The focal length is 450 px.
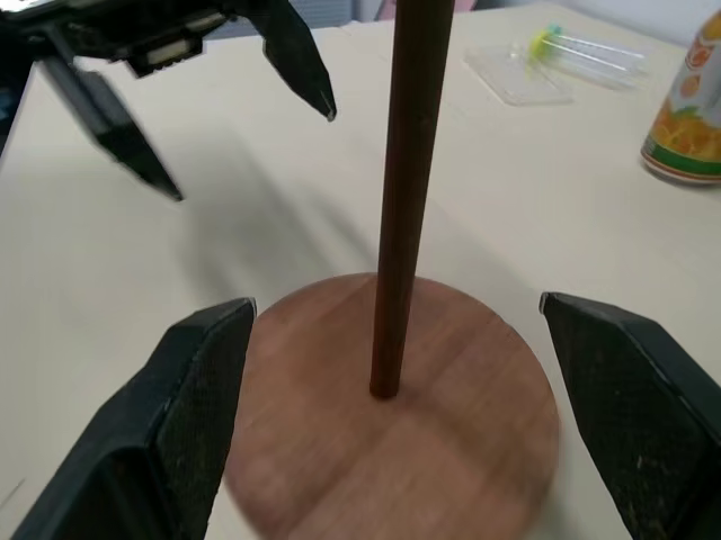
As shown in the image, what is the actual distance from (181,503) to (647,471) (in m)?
0.069

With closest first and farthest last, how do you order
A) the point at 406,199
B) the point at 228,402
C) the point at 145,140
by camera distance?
the point at 228,402, the point at 406,199, the point at 145,140

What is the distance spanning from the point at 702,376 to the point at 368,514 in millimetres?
119

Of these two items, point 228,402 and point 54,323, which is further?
point 54,323

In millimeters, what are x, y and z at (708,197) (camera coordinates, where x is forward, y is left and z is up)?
(335, -269, 55)

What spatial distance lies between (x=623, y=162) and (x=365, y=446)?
1.121 feet

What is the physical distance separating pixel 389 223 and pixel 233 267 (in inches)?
6.28

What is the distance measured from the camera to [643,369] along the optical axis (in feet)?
0.221

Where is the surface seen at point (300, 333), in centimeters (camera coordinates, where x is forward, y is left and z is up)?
(20.8, 2.5, -3.0)

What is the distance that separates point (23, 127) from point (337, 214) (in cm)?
29.3

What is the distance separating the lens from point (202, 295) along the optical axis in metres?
0.239

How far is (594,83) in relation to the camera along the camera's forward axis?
490 mm

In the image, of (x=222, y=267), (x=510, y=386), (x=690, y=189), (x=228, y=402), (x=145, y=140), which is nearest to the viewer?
(x=228, y=402)

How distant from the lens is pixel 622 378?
7.3cm

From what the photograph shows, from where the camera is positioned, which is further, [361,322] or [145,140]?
[361,322]

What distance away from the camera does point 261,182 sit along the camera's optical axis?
0.325 metres

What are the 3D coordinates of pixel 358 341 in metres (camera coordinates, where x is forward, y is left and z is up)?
(0.205, -0.002, -0.033)

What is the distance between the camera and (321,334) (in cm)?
20.8

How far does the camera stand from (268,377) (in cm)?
19.0

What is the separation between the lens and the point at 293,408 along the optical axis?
179 mm

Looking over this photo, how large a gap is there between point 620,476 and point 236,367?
0.071 metres

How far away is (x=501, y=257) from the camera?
0.889ft

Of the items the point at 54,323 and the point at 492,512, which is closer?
the point at 492,512
